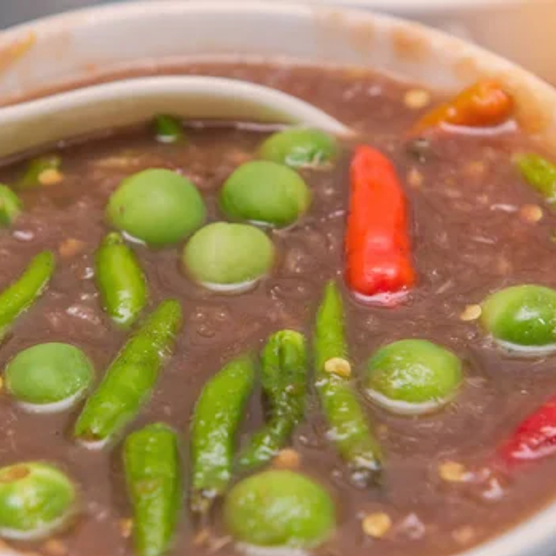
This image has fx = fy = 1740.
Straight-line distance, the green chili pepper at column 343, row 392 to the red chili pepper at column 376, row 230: 2.9 cm.
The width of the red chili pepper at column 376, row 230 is 0.8 cm.
